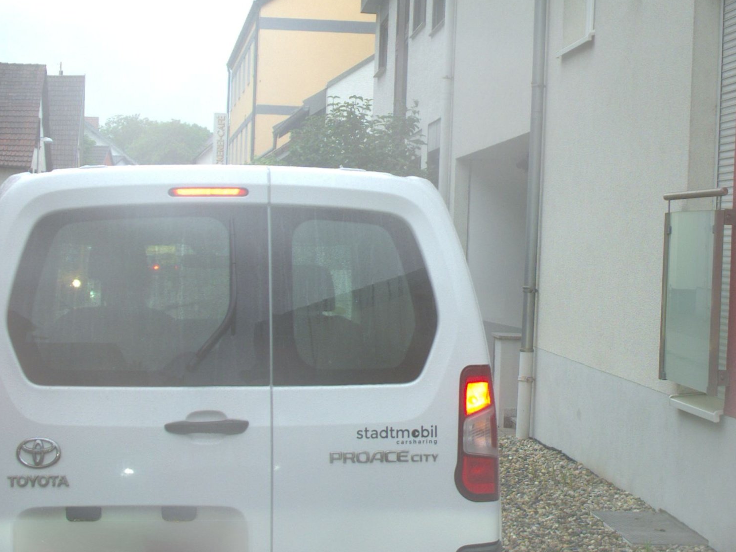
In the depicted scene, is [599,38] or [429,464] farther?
[599,38]

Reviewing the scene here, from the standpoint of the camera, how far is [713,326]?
8966 mm

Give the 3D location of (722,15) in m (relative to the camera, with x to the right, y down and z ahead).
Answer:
(1.98, -1.44, 9.36)

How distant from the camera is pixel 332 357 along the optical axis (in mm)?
5015

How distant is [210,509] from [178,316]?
22.6 inches

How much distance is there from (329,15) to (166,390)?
50011mm

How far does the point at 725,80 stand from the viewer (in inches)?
368

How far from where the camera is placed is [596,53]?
12.4 m

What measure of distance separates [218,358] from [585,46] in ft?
28.7

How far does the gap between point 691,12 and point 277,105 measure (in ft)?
147

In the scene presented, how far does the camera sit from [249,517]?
16.1 feet

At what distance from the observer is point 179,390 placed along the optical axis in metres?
5.02

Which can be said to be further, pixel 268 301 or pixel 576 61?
pixel 576 61

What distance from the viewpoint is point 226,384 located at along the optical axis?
16.3ft

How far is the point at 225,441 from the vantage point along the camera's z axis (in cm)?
491

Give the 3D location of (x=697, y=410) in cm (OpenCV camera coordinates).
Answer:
(178, 72, 909)

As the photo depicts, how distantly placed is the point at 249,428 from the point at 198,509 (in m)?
0.28

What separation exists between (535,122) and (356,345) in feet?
33.7

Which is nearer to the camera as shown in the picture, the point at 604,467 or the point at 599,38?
the point at 604,467

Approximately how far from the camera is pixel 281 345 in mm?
4975

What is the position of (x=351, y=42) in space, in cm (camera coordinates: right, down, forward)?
(-53, -748, 5425)

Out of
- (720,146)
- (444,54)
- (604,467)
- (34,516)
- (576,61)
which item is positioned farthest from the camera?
(444,54)

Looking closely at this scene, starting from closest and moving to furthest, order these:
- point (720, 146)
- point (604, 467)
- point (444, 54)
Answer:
point (720, 146) < point (604, 467) < point (444, 54)
